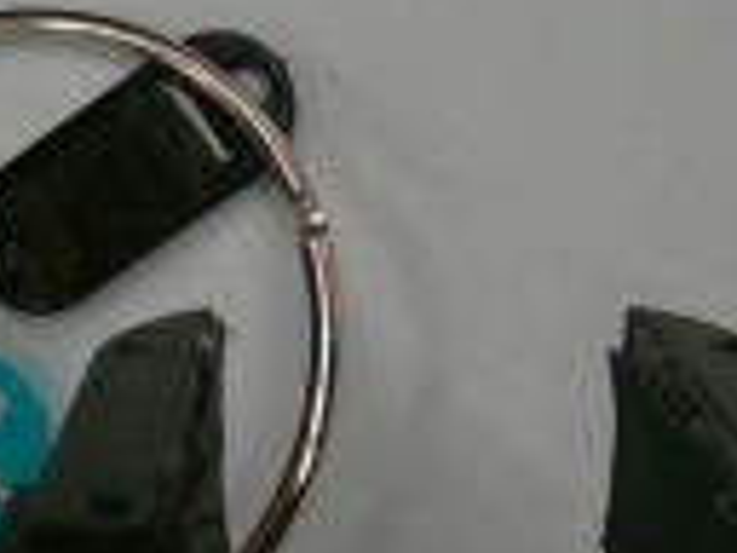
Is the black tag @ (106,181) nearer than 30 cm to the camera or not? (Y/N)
Y

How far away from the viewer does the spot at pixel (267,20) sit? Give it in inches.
Its depth is about 6.5 in.

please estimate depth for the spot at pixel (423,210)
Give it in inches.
Estimated at 6.4 in.

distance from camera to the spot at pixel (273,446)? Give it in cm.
The depth is 16.0 cm.

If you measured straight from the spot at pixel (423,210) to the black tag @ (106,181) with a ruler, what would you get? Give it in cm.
~4.1 cm

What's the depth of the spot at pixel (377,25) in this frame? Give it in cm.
That's 16.5 cm.

